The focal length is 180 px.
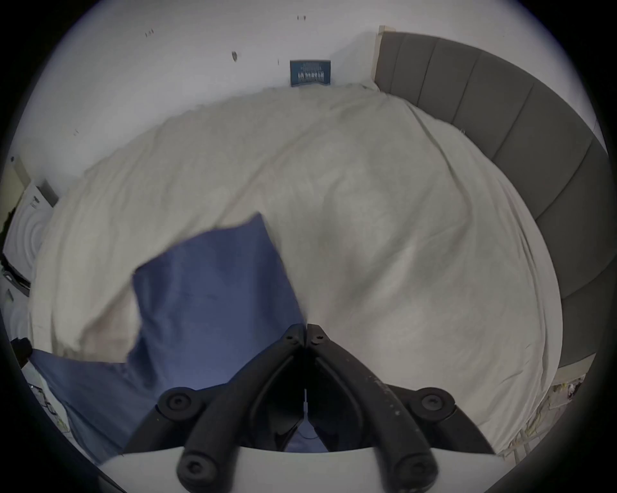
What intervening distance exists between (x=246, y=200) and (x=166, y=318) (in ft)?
0.518

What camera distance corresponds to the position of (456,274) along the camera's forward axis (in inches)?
6.25

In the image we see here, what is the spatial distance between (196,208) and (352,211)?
7.41 inches

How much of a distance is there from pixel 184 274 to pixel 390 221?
0.226 m

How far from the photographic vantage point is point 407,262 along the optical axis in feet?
0.542

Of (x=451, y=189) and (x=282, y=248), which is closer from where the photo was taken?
(x=282, y=248)

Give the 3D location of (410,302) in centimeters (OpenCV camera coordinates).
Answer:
(9.5, 5.2, 14.8)

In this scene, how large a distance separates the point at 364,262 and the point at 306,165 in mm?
149

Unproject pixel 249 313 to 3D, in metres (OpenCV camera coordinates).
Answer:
(-0.050, 0.056, 0.142)

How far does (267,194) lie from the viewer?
203mm

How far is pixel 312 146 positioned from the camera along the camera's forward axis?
0.818 feet

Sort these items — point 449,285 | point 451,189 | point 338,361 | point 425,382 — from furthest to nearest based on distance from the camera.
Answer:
1. point 451,189
2. point 449,285
3. point 425,382
4. point 338,361

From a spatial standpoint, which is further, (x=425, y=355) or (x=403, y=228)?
(x=403, y=228)

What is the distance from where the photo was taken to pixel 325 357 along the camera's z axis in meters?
0.070

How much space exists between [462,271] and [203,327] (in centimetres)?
27.6

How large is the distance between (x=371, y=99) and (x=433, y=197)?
0.417 metres

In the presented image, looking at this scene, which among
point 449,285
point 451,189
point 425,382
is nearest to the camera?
point 425,382

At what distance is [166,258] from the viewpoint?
0.164 metres

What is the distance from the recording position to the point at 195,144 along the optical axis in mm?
290

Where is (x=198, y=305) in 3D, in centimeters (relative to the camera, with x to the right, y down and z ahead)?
(-10.3, 5.5, 14.6)

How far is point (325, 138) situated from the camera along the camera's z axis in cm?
26.3

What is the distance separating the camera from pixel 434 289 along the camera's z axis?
0.153 m
